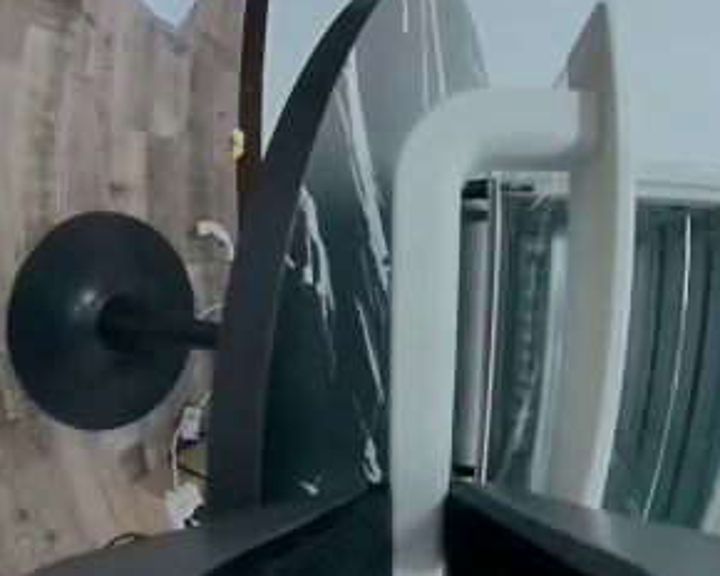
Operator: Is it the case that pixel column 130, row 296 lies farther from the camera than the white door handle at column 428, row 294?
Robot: yes
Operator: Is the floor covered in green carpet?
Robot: No, the floor has a wood-plank look.
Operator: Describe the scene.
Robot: A pale, curved handle-like piece stands in front of a dark round tabletop with white streaks. The table has a black pedestal with a round base, resting on a wood-look floor. Some white cords and plugs lie on the floor, and a glass-fronted object is on the right.
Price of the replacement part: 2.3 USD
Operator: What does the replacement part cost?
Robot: 2.3 USD
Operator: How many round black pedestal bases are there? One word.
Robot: One
